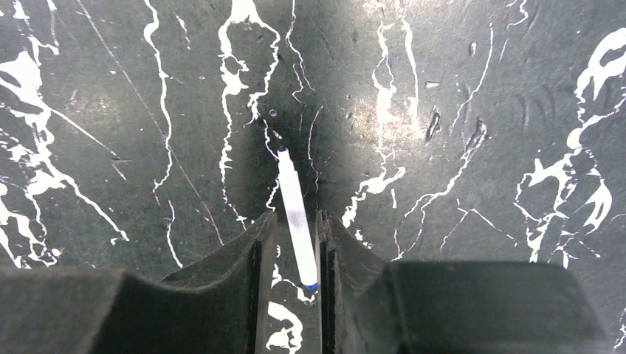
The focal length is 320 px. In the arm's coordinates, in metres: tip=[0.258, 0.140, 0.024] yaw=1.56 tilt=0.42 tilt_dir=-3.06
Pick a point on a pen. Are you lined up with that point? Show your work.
Pen: at (288, 175)
Where the gripper would land: (296, 206)
Error right in the picture: about -0.004 m
Error up in the picture: about 0.016 m
Picture right, in the arm's axes = (cos(yaw), sin(yaw)) = (cos(1.56), sin(1.56)) = (0.011, 1.000)
Picture up, in the arm's axes = (-sin(yaw), cos(yaw)) = (-1.000, 0.011)
Move = error right * picture right + error up * picture up = -0.004 * (0.011, 1.000) + 0.016 * (-1.000, 0.011) = (-0.016, -0.004) m
Goal = tip + move = (0.258, 0.140) + (-0.016, -0.004) = (0.242, 0.136) m
Distance to move = sqrt((-0.016)^2 + (-0.004)^2) = 0.016 m
Lined up (within 0.02 m)? 0.016 < 0.02, so yes
